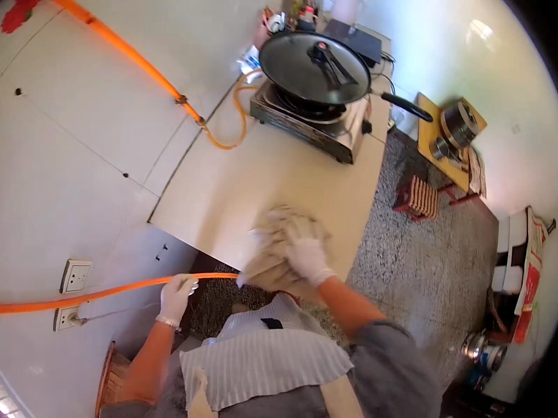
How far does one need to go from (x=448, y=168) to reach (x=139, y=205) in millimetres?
1694

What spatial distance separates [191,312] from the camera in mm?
1150

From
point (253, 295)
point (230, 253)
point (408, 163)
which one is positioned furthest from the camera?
point (408, 163)

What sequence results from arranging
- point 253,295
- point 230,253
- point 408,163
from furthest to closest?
point 408,163 > point 253,295 > point 230,253

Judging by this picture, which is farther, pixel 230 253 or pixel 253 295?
pixel 253 295

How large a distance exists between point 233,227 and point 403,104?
22.81 inches

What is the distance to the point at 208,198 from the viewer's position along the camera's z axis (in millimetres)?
568

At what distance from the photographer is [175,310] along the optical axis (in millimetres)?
388

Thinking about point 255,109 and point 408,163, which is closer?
point 255,109

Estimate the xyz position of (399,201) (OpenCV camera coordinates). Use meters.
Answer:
(0.977, -0.056, 1.533)

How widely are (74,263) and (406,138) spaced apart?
232.7 centimetres

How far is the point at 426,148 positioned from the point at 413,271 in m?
0.911

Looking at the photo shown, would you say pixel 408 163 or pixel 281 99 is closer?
pixel 281 99

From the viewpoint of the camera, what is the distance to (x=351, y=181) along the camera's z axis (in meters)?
0.635

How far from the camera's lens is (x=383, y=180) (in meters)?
1.555

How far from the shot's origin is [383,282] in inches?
53.55

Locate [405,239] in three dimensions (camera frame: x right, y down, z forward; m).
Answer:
(0.993, 0.230, 1.456)

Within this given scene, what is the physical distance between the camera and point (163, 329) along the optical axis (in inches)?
13.94

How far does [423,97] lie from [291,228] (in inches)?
59.75

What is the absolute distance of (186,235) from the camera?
1.802ft

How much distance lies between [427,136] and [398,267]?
0.944 m

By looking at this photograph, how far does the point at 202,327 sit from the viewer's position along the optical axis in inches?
45.58

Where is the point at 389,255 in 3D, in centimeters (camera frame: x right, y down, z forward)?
(82.5, 33.9, 141.3)
